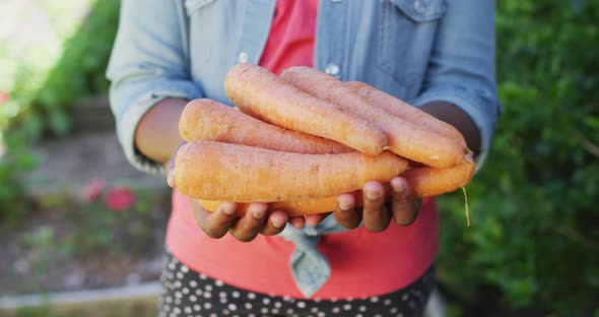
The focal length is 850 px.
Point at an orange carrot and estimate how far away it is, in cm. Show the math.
Pixel: (274, 172)
Endpoints: (175, 172), (404, 170)
Size in the image = sqrt((404 - 175)^2 + (172 - 170)^2) = 229 px
Real size: about 18.9 cm
Depth = focal length * real size / size in the image = 850 * 18.9 / 229 = 70.2 cm
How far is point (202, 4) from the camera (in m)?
0.759
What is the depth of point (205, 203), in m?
0.716
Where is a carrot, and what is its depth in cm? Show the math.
Pixel: (413, 176)
Endpoints: (206, 208), (472, 174)
Size in the image = sqrt((472 - 206)^2 + (208 - 174)^2) = 268 px
Real size: about 22.1 cm
Depth = focal length * real size / size in the image = 850 * 22.1 / 268 = 70.1 cm
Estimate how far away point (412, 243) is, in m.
0.786
